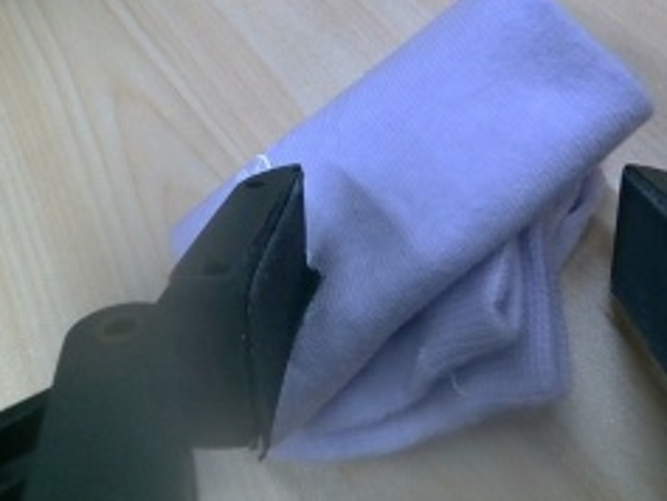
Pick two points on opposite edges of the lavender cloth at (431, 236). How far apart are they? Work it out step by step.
Real size ≈ 6.4 cm
Edge pixels: (329, 106), (556, 396)
Size in the image = sqrt((556 - 329)^2 + (396 - 106)^2) = 368 px
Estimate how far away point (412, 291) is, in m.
0.085
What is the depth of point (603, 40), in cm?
13.7
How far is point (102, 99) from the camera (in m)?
0.174
